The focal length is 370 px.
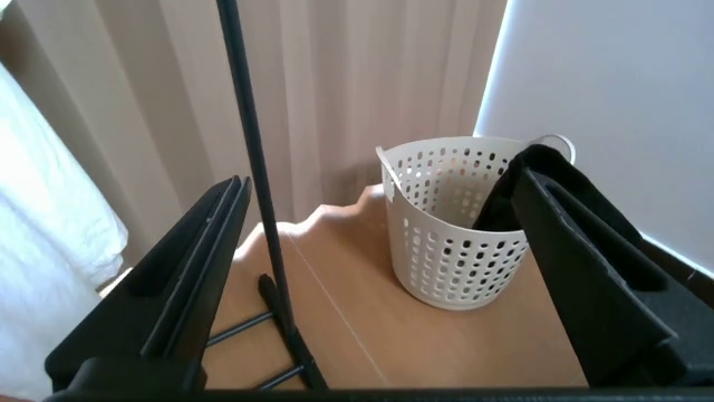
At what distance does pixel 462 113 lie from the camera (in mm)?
1321

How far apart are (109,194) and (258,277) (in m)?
0.418

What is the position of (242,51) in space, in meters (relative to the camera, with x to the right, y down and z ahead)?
(-0.133, -0.179, 0.443)

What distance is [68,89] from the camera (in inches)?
26.04

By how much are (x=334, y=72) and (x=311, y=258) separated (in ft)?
1.723

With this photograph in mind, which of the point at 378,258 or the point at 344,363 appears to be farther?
the point at 378,258

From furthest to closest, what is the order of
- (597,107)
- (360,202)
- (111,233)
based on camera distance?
1. (360,202)
2. (597,107)
3. (111,233)

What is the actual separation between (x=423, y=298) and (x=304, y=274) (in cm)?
33.6

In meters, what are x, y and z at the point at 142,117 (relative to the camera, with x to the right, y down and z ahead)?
(-0.461, -0.179, 0.799)

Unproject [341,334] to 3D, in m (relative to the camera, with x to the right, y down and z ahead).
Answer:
(-0.025, 0.328, 0.888)

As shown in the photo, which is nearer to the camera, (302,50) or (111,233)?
(111,233)

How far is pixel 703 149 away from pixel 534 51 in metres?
0.509

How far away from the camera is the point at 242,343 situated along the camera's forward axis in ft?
2.831

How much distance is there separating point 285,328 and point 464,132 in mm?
980

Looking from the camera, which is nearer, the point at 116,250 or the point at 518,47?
the point at 116,250

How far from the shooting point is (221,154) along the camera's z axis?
0.905m

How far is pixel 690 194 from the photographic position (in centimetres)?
88.8

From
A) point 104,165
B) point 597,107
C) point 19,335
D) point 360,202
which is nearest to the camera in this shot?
point 19,335

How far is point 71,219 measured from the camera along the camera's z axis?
1.604 ft

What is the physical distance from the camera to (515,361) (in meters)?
0.832

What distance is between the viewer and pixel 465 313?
0.933 meters

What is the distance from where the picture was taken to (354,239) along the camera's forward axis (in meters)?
1.142

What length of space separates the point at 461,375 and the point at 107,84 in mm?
959
